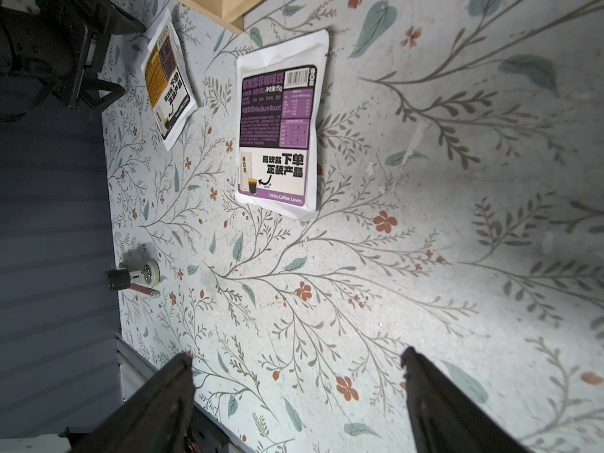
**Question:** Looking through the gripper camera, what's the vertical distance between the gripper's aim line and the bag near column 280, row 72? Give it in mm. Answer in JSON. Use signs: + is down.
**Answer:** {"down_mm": -96}

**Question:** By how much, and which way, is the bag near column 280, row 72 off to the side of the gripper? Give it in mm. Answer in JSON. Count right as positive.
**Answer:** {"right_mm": -18}

